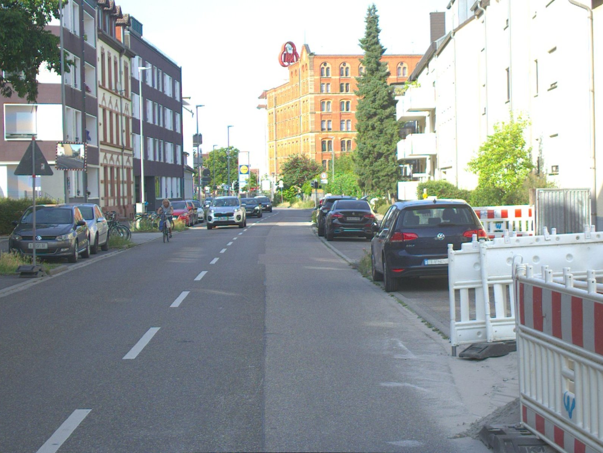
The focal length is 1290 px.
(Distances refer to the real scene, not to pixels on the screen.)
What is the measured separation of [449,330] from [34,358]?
15.9 feet

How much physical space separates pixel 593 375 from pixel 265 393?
4.02 m

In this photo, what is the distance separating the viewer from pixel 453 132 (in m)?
72.6

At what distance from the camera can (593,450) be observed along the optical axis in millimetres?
6702

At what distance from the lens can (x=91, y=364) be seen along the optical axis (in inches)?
472

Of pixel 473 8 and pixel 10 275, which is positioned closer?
pixel 10 275

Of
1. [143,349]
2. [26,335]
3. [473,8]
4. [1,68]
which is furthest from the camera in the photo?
[473,8]

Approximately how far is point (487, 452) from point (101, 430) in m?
2.56

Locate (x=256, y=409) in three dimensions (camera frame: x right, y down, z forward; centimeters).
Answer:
(-33, 132, 943)

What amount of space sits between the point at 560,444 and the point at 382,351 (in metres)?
5.71

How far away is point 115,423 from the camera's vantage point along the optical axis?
890cm

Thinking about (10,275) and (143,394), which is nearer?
(143,394)

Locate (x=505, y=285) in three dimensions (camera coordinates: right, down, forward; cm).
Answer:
(195, 56, 1238)

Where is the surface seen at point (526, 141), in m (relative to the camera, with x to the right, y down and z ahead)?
(7.65, -2.87, 44.05)

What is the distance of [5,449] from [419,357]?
5.39 m

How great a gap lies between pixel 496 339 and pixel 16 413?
5.03 metres

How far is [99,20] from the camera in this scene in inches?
2969

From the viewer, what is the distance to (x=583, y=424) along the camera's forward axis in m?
6.89

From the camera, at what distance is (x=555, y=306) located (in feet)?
24.0

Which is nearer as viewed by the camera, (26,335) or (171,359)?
(171,359)

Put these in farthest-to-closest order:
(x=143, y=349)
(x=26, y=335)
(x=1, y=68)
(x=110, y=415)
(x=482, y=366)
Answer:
1. (x=1, y=68)
2. (x=26, y=335)
3. (x=143, y=349)
4. (x=482, y=366)
5. (x=110, y=415)

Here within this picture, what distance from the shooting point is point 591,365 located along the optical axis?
260 inches

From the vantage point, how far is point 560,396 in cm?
727
